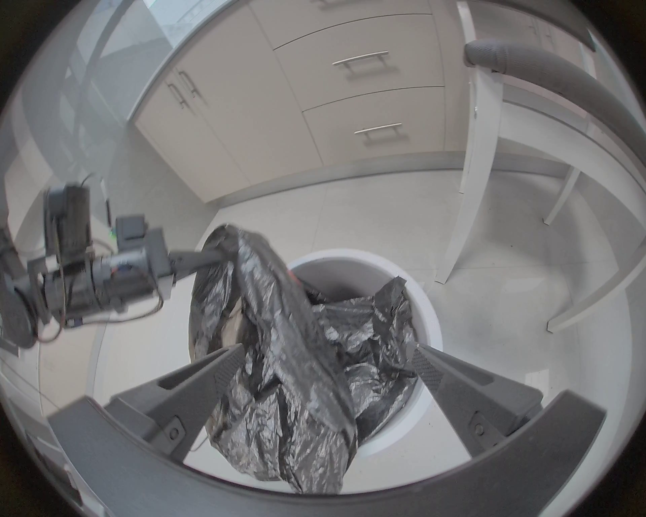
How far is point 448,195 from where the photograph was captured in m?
0.504

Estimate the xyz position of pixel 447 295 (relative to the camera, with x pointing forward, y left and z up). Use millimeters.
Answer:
(355, -298, -85)

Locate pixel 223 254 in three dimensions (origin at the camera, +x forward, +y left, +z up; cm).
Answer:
(19.6, 12.3, 0.7)

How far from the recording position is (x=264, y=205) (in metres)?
0.837

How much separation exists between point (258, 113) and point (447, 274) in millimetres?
754

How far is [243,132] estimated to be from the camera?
0.539m

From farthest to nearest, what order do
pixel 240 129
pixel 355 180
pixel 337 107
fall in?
pixel 355 180
pixel 240 129
pixel 337 107

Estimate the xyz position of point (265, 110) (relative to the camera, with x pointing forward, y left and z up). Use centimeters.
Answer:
(46.4, 19.8, 51.0)

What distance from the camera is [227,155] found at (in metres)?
0.632

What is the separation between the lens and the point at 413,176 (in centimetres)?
60.6

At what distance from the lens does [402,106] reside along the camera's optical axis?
1.283 ft

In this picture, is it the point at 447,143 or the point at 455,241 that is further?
the point at 447,143

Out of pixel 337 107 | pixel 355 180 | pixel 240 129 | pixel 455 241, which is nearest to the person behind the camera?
pixel 455 241

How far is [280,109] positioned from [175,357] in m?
0.996

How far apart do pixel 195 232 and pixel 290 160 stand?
706mm

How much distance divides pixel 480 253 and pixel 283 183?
0.837 metres

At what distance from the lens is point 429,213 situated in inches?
19.40

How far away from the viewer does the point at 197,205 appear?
87.6 cm

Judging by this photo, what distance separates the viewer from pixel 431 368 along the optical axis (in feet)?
0.224

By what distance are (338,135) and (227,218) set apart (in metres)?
0.747

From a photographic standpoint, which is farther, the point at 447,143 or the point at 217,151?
the point at 217,151

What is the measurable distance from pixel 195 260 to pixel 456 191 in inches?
29.38

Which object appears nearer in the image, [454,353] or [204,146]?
[454,353]
